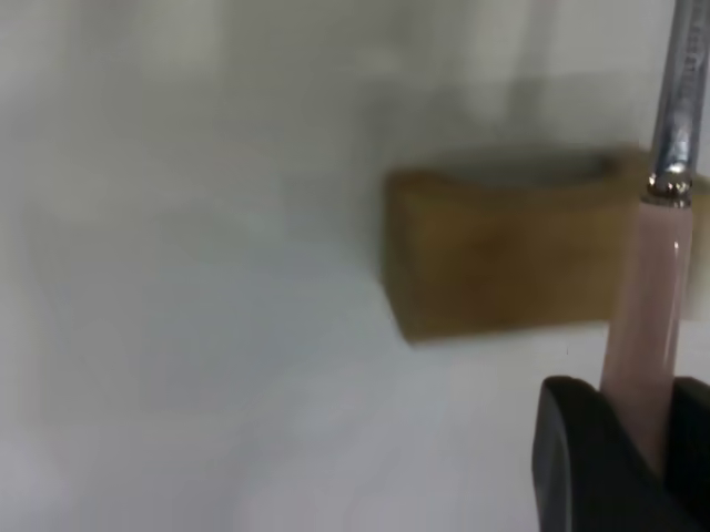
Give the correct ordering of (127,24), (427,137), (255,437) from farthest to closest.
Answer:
(255,437) → (427,137) → (127,24)

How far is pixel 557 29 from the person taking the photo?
0.554ft

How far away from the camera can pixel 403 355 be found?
20.7 centimetres

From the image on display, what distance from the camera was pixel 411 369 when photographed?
0.689 ft

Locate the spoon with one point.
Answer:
[651, 321]

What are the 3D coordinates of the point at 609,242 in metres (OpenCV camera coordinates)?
(0.058, -0.008, 0.160)

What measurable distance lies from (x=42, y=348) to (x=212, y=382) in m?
0.047

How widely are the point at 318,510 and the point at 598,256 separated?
130 millimetres

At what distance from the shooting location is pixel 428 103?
173mm

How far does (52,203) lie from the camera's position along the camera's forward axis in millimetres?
170

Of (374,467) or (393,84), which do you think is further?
(374,467)

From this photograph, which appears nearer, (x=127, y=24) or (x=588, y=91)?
(x=127, y=24)

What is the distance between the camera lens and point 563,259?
16.1cm

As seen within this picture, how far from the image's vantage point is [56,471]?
0.677 feet

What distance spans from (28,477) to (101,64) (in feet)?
0.414

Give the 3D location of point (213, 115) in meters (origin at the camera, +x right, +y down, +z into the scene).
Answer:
(-0.036, -0.039, 0.166)

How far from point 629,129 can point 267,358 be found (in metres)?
0.120

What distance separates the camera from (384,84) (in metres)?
0.169
